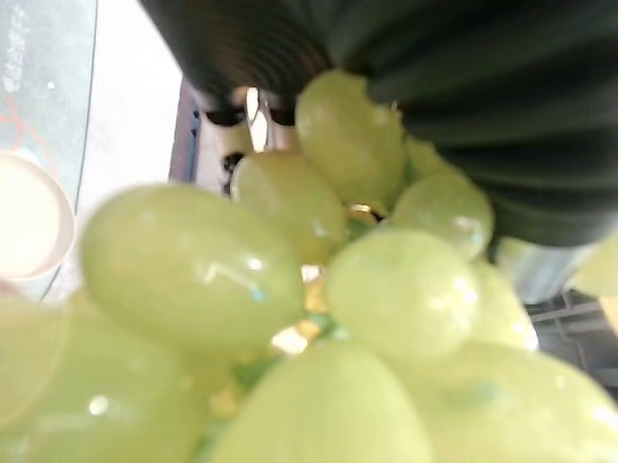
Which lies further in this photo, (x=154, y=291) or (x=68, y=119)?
(x=68, y=119)

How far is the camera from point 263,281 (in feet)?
0.233

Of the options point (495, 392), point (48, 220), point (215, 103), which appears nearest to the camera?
point (495, 392)

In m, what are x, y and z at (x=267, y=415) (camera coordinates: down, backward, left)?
(0.037, -0.069, 0.011)

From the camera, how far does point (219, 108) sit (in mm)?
93

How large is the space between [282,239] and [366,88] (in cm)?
4.0

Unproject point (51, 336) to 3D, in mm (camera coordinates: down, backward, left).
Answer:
(20, -70, 61)

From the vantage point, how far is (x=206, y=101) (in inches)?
3.54

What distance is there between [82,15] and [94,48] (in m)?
0.060

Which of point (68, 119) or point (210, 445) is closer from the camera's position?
point (210, 445)

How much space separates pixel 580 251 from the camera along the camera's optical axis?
6.7 centimetres

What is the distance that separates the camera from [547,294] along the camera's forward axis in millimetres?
84

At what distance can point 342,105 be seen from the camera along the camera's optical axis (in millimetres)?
81

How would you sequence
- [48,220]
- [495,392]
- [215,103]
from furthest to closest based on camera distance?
1. [48,220]
2. [215,103]
3. [495,392]

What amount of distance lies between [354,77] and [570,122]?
1.79 inches

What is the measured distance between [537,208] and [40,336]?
4.41 inches

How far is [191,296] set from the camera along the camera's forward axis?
67mm

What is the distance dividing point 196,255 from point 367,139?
0.175 feet

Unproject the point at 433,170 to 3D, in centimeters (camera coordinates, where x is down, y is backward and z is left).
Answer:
(-2.0, -7.5, -2.9)

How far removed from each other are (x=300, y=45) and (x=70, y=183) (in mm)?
700

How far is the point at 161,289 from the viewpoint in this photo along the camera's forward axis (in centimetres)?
6.6

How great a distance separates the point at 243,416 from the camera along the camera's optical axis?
72mm

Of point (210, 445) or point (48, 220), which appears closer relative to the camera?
point (210, 445)
